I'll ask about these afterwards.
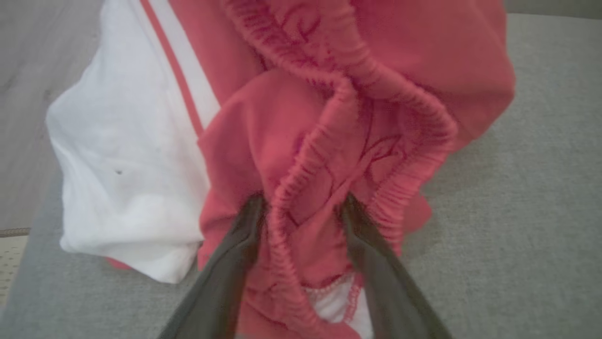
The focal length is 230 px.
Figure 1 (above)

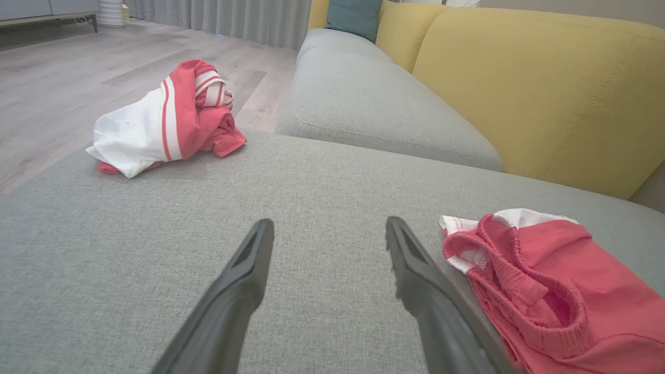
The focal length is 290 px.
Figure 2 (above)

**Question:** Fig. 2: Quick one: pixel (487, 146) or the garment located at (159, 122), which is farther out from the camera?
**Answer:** pixel (487, 146)

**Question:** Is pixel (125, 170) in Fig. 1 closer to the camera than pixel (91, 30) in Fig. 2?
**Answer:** yes

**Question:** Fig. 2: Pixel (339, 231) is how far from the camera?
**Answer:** around 27.0 cm

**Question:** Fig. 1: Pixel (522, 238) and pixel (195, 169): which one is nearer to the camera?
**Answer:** pixel (195, 169)

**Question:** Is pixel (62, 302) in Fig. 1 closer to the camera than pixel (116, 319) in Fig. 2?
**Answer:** yes

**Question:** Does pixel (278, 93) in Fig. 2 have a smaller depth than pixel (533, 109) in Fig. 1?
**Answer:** no

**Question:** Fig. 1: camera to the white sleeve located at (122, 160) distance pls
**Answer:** around 8.6 cm

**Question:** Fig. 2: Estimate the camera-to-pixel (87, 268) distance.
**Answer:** around 19.4 cm

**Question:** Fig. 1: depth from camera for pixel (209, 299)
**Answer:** around 6.1 cm

